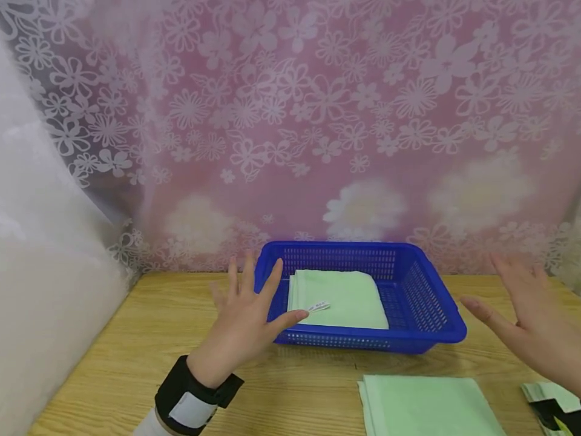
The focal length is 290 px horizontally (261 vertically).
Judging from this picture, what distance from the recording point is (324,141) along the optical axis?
21.73 inches

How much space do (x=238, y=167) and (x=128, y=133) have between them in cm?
21.7

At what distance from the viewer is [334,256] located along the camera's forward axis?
70.2cm

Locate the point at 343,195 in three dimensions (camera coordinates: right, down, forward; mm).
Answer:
(111, -53, 629)

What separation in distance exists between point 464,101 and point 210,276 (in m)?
0.669

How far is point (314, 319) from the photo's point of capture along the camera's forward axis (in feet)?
1.821

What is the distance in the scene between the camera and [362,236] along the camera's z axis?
0.694 meters

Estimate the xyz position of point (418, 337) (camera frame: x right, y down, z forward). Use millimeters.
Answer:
(197, 206, 475)

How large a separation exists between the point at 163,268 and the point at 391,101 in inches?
26.68

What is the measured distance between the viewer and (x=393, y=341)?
19.74 inches

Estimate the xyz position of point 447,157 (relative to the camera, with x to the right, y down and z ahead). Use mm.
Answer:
(288, -124, 570)

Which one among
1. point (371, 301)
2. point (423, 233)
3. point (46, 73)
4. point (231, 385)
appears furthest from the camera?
point (423, 233)

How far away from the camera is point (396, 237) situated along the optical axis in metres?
0.689

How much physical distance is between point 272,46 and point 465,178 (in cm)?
44.4

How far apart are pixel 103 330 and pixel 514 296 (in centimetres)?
71.6

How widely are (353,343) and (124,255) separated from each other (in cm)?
56.5

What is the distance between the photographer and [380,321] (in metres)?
0.546

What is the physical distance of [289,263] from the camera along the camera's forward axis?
2.285 feet

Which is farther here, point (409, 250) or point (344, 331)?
point (409, 250)

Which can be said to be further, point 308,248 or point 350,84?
point 308,248

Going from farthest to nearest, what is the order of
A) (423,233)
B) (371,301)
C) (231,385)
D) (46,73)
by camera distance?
(423,233)
(371,301)
(46,73)
(231,385)

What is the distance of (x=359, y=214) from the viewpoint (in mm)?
658

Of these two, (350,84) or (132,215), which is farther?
(132,215)
